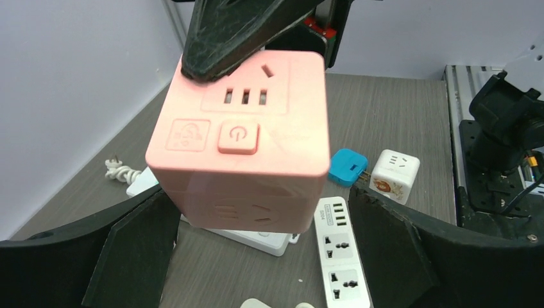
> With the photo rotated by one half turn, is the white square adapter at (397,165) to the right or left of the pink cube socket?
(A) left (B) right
(A) left
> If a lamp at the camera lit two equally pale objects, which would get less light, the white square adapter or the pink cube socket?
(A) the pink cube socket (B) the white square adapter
(B) the white square adapter
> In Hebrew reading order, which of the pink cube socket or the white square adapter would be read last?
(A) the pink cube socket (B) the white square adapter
(A) the pink cube socket
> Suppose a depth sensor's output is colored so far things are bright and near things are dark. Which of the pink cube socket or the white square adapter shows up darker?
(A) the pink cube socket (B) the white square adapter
(A) the pink cube socket
